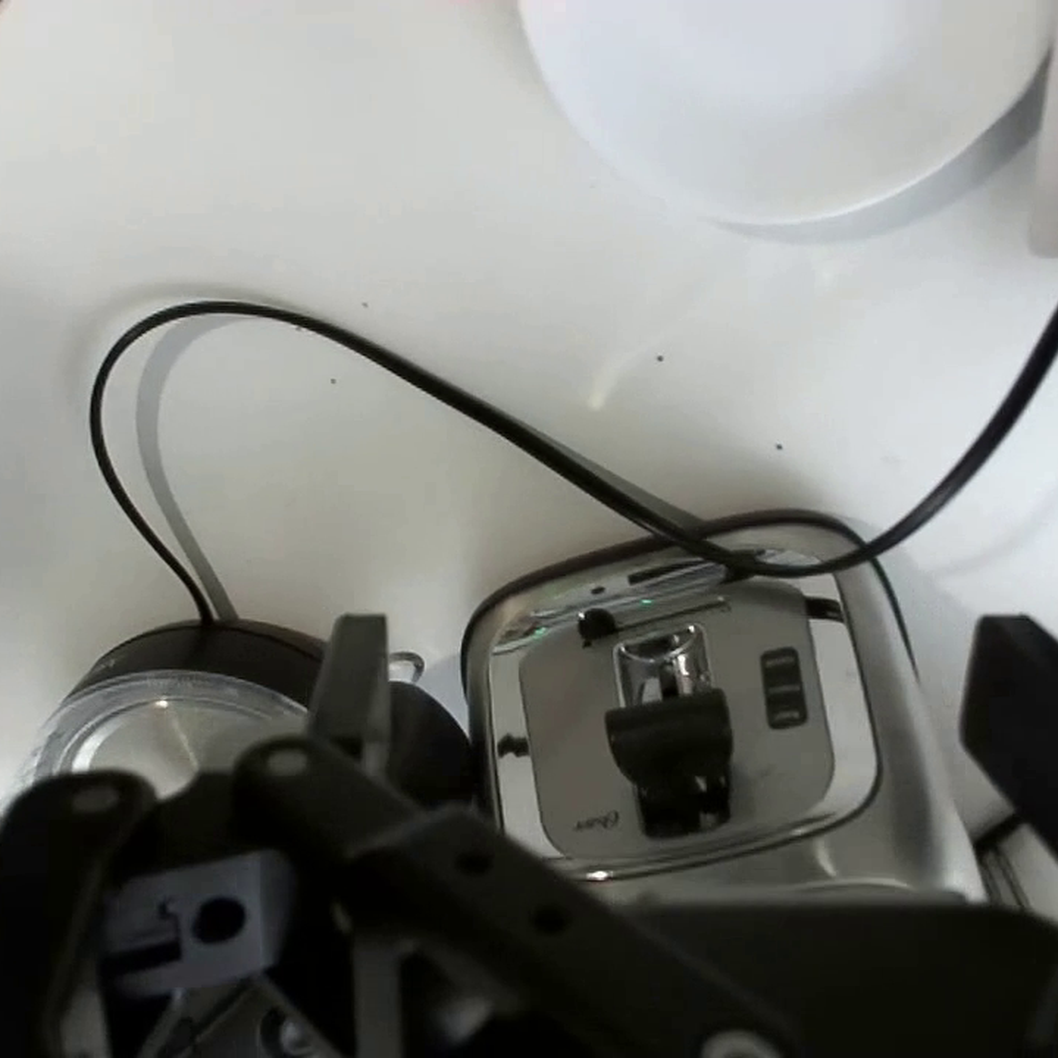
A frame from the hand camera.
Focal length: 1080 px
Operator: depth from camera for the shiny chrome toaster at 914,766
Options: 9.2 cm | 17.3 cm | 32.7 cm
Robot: 32.7 cm
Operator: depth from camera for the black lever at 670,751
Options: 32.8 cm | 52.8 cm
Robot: 32.8 cm
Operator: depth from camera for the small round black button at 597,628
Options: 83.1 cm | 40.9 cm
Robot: 40.9 cm
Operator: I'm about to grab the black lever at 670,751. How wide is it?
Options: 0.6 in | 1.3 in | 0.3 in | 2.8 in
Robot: 1.3 in
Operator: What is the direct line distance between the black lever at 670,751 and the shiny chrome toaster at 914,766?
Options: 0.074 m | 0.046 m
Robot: 0.074 m
